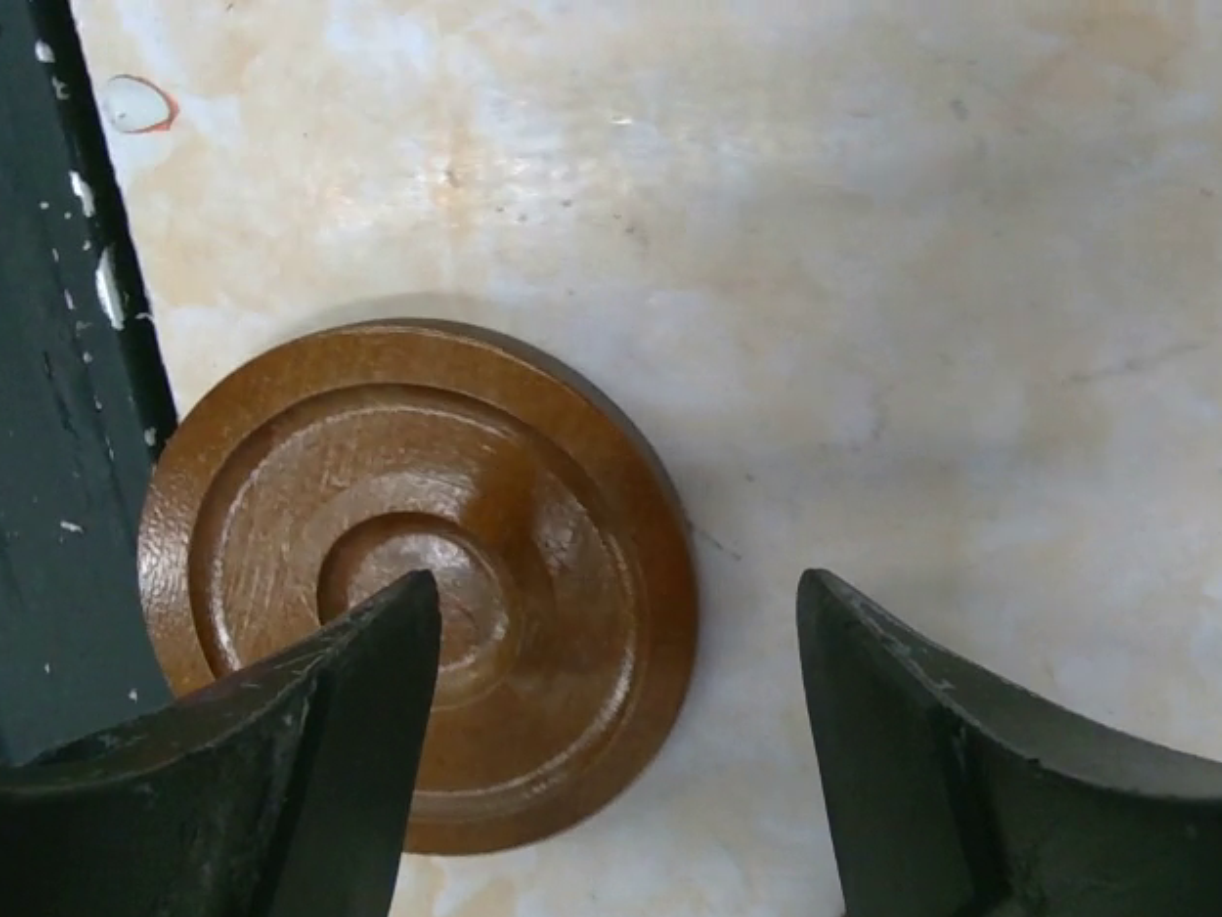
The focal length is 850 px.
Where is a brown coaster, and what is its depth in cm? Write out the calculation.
Location: (399, 448)
Edges: (194, 410), (668, 731)
Size in the image = sqrt((668 - 194)**2 + (731 - 410)**2) = 572 px
Physical size ~ 10.7 cm
Distance from the camera = focal length * physical size / size in the image = 850 * 10.7 / 572 = 15.9 cm
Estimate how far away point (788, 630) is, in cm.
16.6
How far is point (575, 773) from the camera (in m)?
0.17
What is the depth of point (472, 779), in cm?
17.2
